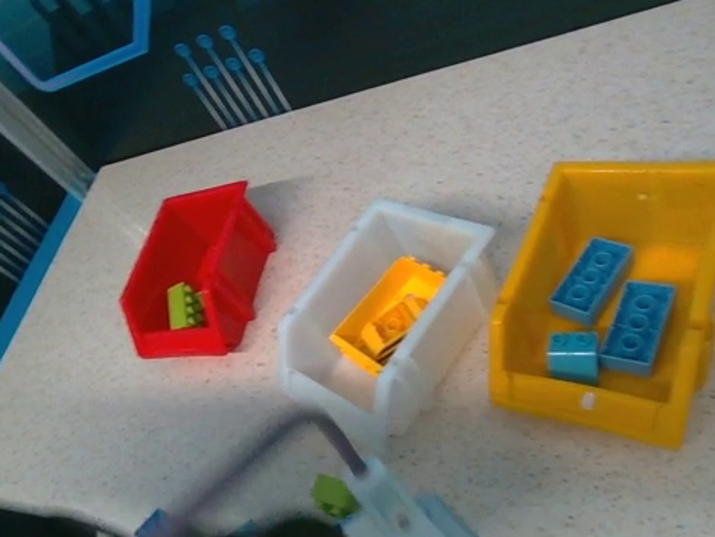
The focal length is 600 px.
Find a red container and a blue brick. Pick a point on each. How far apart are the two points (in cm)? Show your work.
Red container: pixel (221, 247), depth ≈ 57.9 cm
Blue brick: pixel (589, 286), depth ≈ 43.4 cm
Offset in the image plane ≈ 29.6 cm
Depth offset = 57.9 − 43.4 = 14.5 cm
Total distance = √(offset in the image plane² + depth offset²) = √(29.6² + 14.5²) = 33.0 cm
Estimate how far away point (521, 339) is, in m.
0.42
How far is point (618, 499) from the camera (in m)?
0.38
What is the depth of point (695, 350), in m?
0.33
